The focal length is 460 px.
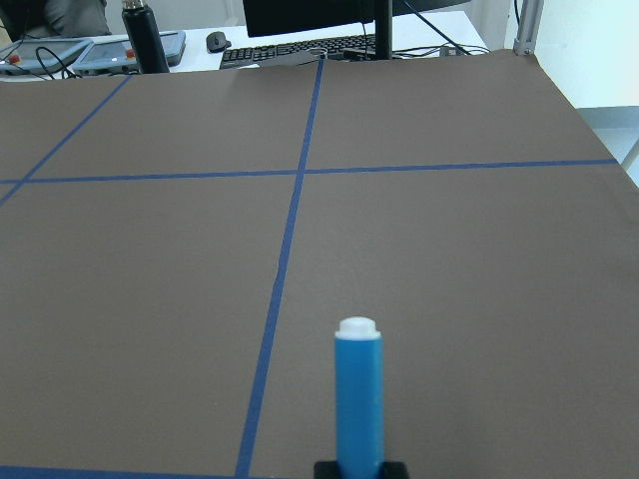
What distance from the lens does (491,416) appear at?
0.34 meters

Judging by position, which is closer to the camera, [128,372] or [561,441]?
[561,441]

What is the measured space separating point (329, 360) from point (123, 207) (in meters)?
0.33

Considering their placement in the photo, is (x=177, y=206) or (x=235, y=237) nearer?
(x=235, y=237)

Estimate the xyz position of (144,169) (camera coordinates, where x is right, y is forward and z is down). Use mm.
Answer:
(-238, 625, -93)

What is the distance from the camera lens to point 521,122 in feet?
2.22

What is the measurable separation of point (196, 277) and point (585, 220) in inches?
16.63

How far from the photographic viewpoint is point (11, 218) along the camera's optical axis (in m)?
0.55

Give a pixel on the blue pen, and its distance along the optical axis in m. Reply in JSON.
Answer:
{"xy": [359, 400], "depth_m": 0.168}

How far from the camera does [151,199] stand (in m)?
0.57

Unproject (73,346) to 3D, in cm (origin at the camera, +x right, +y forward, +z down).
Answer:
(-21.7, 40.5, 9.6)

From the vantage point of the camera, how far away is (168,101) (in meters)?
0.79

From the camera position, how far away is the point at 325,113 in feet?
2.39

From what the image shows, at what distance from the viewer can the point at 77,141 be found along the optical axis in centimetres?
68.9

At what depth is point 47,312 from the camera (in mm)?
436

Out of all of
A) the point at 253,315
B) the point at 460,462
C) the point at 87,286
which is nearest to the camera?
the point at 460,462

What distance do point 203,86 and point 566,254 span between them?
65.1 centimetres

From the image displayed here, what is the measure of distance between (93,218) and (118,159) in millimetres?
133
